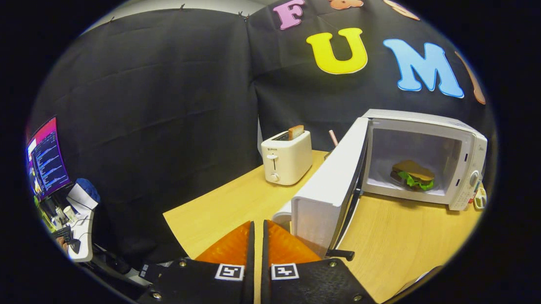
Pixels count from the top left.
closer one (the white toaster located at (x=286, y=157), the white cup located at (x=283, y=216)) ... white cup
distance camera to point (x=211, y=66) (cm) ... 73.7
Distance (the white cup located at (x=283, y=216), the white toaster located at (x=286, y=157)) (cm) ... 35.2
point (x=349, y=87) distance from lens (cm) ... 61.2
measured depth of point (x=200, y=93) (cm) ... 73.1
